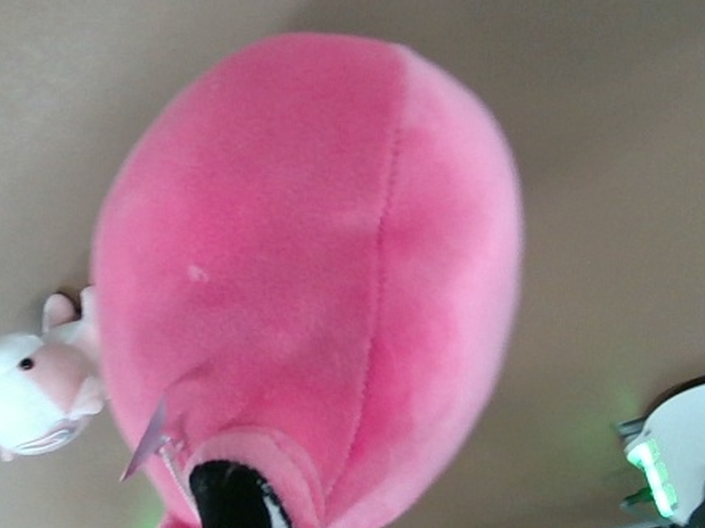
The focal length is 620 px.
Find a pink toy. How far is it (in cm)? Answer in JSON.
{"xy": [306, 255], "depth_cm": 16.4}
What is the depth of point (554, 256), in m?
0.512
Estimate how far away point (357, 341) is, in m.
0.159
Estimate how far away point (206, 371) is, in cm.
16.1
